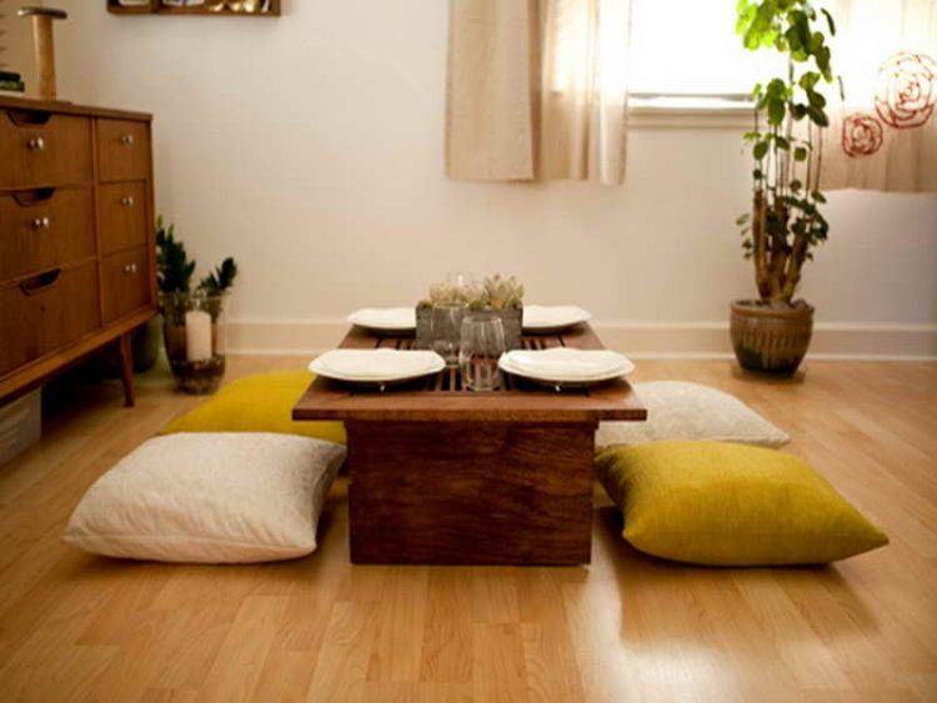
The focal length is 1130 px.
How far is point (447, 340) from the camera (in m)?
2.553
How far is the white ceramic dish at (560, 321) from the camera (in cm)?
285.4
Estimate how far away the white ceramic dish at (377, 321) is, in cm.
281.6
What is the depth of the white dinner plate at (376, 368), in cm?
225.8
